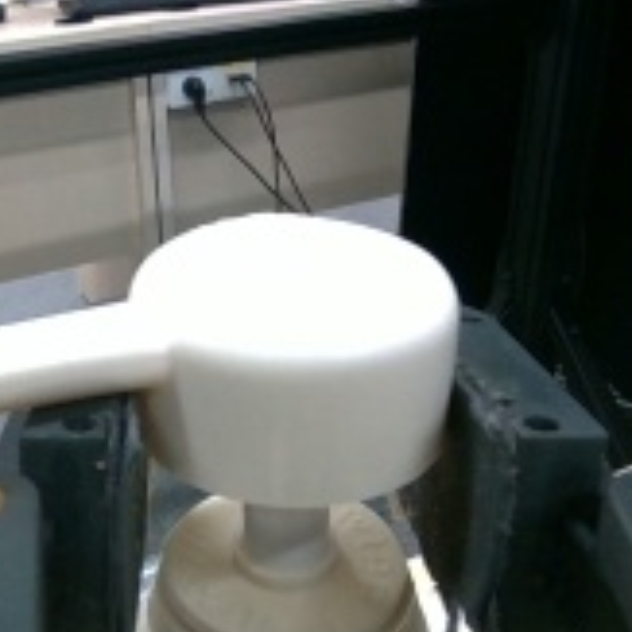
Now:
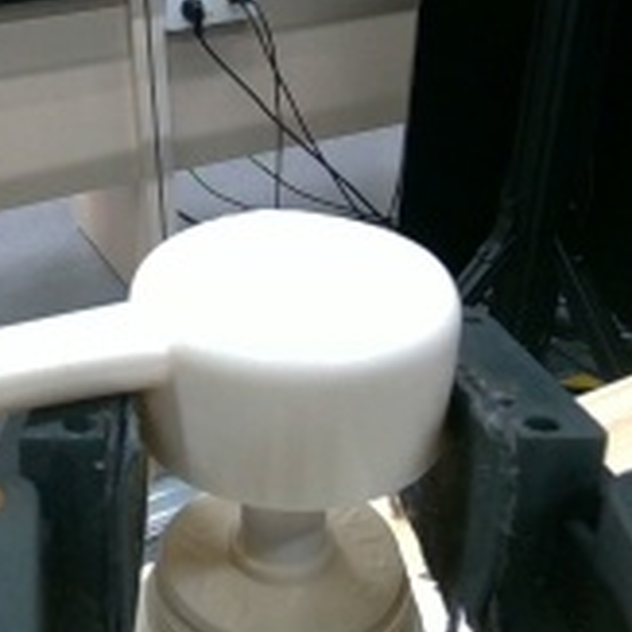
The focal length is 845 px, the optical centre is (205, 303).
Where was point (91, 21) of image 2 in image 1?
[95, 100]
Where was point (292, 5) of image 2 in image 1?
[291, 82]
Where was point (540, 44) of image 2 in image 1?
[531, 124]
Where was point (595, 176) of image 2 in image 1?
[588, 250]
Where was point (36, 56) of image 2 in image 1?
[42, 133]
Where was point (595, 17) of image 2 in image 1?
[583, 99]
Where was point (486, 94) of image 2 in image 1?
[479, 172]
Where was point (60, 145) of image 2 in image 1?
[64, 218]
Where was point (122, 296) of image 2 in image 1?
hidden
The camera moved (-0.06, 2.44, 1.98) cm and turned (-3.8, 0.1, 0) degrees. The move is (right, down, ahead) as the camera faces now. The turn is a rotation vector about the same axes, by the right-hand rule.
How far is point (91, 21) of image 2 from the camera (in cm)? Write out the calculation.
In image 1: (95, 100)
Lens distortion: small
With the camera's turn undone = (95, 100) rotated by (3.8, -0.1, 0) degrees = (91, 40)
Parallax in y = 40 - 21 = 19 px
Pixels from centre = 40 - 303 = -263 px
Depth = (focal length · move down - pixels from centre · move ahead) / parallax = (845 · 2.44 - (-263) · 1.98) / 19 = (2061.8 - (-520.74)) / 19 = 2582.54 / 19 = 135.9 cm
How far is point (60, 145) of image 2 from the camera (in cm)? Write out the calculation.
In image 1: (64, 218)
Lens distortion: small
With the camera's turn undone = (64, 218) rotated by (3.8, -0.1, 0) degrees = (61, 161)
Parallax in y = 161 - 145 = 16 px
Pixels from centre = 161 - 303 = -142 px
Depth = (focal length · move down - pixels from centre · move ahead) / parallax = (845 · 2.44 - (-142) · 1.98) / 16 = (2061.8 - (-281.16)) / 16 = 2342.96 / 16 = 146.4 cm
